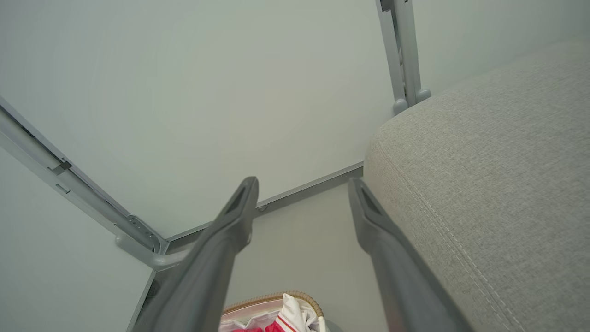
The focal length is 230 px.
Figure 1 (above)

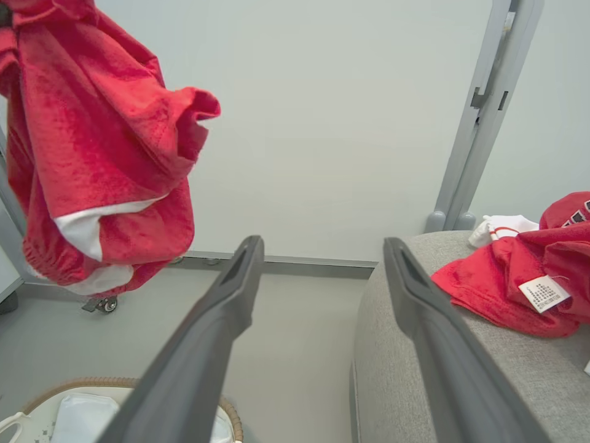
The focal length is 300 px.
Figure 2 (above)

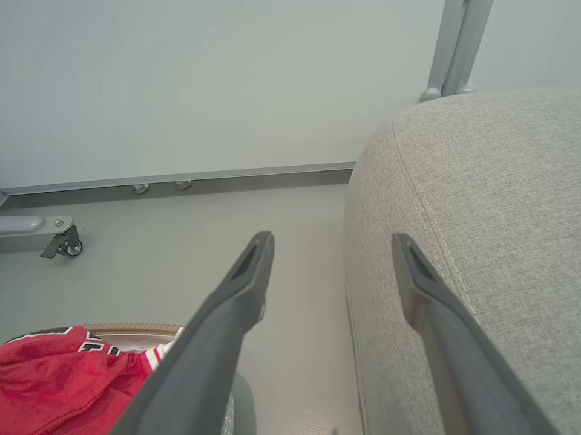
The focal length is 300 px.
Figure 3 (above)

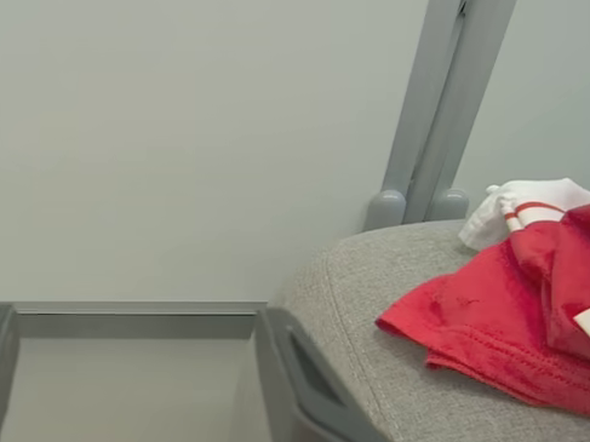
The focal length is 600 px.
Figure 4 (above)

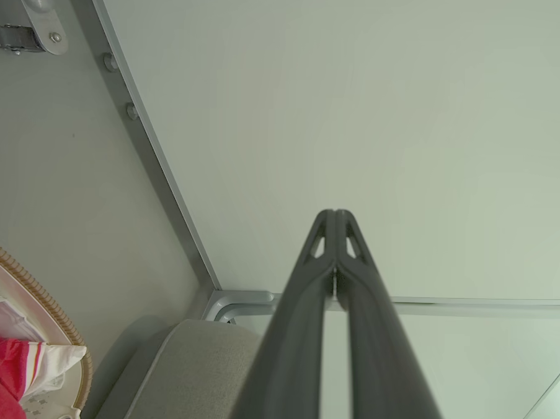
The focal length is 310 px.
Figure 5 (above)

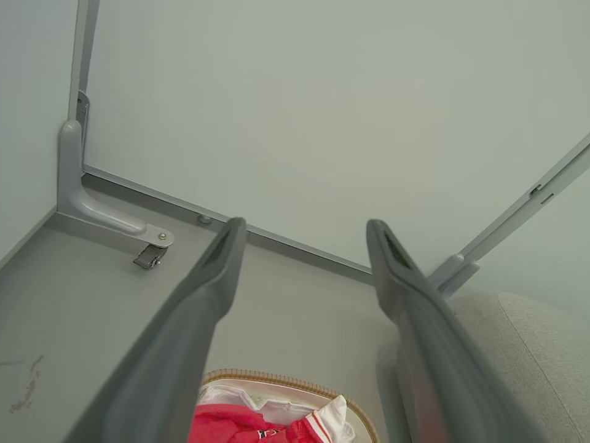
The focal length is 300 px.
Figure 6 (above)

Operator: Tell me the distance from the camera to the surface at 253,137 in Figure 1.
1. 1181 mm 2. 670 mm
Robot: 2.
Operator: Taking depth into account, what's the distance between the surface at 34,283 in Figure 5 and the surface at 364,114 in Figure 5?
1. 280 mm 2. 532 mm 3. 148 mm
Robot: 2.
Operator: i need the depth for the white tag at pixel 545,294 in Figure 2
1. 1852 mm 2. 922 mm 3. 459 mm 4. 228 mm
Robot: 4.
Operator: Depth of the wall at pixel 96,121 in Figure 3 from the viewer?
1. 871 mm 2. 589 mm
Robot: 2.
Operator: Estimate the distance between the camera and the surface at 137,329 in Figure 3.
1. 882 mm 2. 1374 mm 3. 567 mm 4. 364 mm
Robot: 4.
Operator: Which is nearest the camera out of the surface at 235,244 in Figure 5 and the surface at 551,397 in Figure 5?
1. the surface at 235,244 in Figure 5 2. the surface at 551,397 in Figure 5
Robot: 1.
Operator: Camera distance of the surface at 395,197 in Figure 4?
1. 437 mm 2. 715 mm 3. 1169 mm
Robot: 2.
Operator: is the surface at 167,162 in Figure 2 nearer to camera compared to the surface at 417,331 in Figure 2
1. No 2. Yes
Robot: 1.
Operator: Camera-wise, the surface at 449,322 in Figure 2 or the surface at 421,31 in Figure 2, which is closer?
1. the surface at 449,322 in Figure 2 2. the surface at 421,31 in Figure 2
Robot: 1.
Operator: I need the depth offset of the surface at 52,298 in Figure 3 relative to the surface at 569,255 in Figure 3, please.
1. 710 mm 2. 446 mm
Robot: 2.
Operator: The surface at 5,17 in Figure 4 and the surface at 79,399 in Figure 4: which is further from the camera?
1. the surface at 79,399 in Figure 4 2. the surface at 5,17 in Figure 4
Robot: 1.
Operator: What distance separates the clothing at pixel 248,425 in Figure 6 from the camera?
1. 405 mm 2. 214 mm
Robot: 1.
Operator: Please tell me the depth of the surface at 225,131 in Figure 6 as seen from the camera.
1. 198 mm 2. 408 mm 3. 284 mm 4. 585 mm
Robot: 4.
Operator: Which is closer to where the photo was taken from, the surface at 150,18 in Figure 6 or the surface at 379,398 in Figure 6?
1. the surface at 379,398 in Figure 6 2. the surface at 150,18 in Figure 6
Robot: 2.
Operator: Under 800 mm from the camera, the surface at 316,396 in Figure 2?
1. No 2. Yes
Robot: 2.
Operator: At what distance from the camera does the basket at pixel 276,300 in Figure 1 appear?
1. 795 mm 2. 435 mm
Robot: 2.
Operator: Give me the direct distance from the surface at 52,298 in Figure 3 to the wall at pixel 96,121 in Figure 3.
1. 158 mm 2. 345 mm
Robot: 2.
